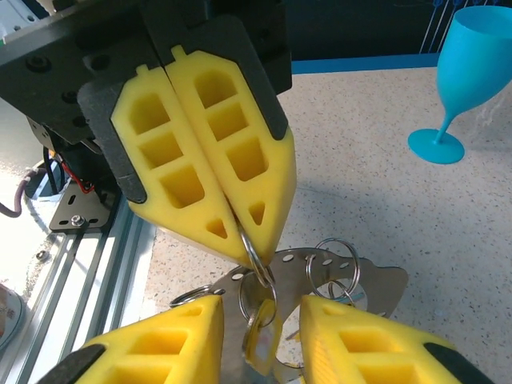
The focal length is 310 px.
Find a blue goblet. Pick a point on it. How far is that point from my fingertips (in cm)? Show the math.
Where the fingertips would meet: at (261, 311), depth: about 9.3 cm
Blue goblet: at (475, 58), depth: about 31.1 cm
Forward = object depth - fingertip depth = 31.1 - 9.3 = 21.8 cm
Right of the fingertips: about 21.8 cm
Down from the fingertips: about -17.2 cm
Straight-line distance = sqrt(forward^2 + right^2 + down^2) = sqrt(21.8^2 + 21.8^2 + (-17.2)^2) = 35.3 cm
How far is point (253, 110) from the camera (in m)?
0.090
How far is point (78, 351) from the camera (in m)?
0.062
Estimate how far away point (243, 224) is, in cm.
8.9
